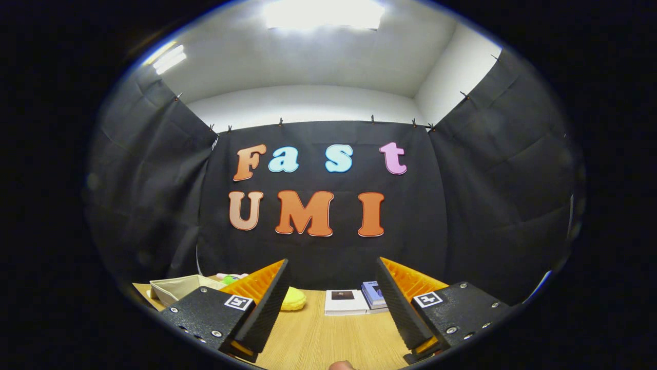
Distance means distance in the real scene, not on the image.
Could you work out the distance between the spot at pixel column 216, row 89 and the spot at pixel column 392, row 258? A rough figure will do.

The distance of the spot at pixel column 216, row 89 from the spot at pixel column 392, row 258 is about 381 centimetres.

Compute the depth of the spot at pixel column 231, row 259 in camera coordinates. A rough figure will do.

From where the picture was taken, the spot at pixel column 231, row 259 is about 95 centimetres away.

whether the spot at pixel column 206, row 238 is farther from the viewer than the spot at pixel column 343, row 76
Yes or no?

no

Please tell me whether the spot at pixel column 340, row 317 or the spot at pixel column 277, row 227 is farther from the camera.

For the spot at pixel column 340, row 317 versus the spot at pixel column 277, row 227, the deeper object is the spot at pixel column 277, row 227.

